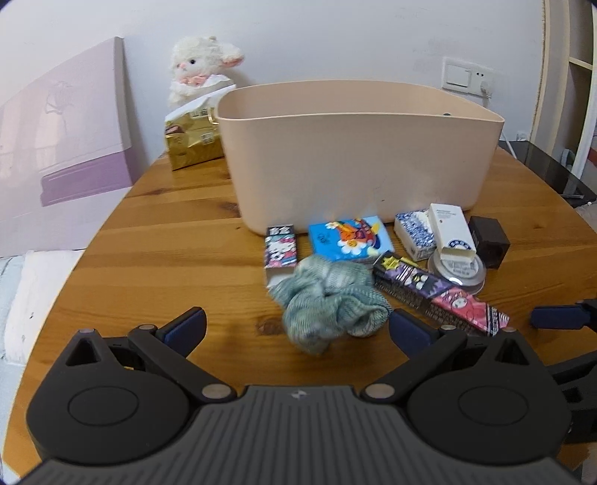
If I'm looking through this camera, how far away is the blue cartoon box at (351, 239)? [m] About 0.224 meters.
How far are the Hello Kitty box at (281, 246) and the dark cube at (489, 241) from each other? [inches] Straight line: 7.0 inches.
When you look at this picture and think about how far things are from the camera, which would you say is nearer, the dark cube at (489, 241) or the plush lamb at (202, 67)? The dark cube is the nearer one.
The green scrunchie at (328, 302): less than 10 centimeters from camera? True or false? False
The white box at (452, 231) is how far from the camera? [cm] It's 20.2 centimeters away.
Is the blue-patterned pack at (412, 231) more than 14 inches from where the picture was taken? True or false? False
